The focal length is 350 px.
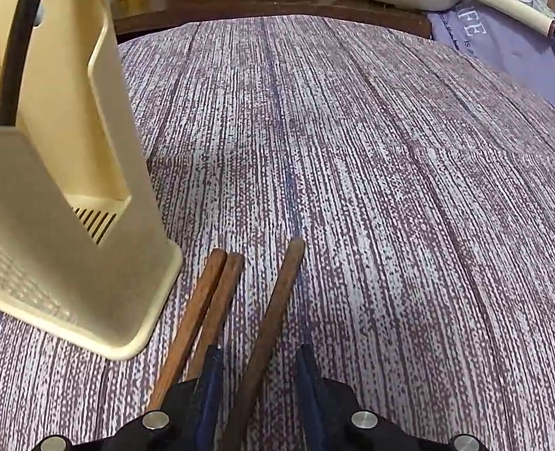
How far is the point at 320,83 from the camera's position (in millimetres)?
273

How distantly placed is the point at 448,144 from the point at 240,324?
0.623 ft

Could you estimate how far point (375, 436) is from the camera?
0.067 metres

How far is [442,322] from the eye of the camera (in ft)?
0.437

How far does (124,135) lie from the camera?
100 millimetres

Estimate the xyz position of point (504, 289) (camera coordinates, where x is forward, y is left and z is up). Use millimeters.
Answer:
(143, -114, -28)

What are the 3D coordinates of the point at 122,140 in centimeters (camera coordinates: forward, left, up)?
(9.9, 4.8, 2.8)

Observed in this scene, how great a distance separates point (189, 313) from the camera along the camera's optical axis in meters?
0.134

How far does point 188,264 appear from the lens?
6.15 inches

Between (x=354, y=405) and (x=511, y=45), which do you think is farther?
(x=511, y=45)

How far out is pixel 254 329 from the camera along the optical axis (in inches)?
5.28

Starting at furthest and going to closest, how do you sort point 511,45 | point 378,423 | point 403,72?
1. point 511,45
2. point 403,72
3. point 378,423

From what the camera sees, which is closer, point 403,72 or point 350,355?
point 350,355

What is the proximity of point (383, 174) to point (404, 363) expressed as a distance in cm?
11.2

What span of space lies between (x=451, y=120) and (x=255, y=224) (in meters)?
0.180

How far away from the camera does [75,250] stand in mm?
86

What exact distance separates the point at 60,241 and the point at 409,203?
0.164 meters

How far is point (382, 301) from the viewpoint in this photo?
0.462 ft

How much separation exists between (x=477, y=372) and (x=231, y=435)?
10.2cm

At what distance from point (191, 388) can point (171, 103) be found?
0.233 m

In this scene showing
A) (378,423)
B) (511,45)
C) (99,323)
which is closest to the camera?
(378,423)

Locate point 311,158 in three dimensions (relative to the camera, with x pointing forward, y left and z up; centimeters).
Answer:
(20.5, -2.1, 4.0)
